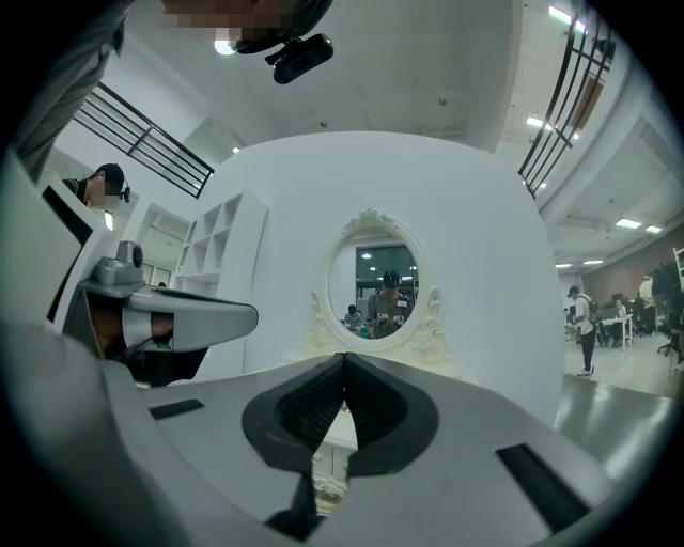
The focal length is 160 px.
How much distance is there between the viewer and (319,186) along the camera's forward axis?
3.515 feet

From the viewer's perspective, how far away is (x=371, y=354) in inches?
25.97

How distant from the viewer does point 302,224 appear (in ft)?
3.349

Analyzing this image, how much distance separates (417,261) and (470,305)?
311mm

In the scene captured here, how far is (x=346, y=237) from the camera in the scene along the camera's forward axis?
0.877 metres

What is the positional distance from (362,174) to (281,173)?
2.716ft

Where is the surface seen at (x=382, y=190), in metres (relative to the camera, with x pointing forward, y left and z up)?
(0.886, -0.223, 0.502)

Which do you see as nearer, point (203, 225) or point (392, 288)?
point (392, 288)

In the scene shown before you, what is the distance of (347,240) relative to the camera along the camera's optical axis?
0.892m

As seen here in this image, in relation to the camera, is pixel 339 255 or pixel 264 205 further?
pixel 264 205

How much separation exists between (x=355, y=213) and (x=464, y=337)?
32.88 inches

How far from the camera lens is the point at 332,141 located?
3.971 ft

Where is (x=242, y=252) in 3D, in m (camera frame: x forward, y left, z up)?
(1.000, 0.710, 0.152)

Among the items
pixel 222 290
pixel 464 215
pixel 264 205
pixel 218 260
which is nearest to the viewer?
pixel 464 215

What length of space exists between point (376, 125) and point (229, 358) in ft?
18.106

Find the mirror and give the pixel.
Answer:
(383, 284)

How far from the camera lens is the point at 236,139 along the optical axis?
289.7cm

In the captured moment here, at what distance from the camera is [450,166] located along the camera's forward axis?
790 millimetres
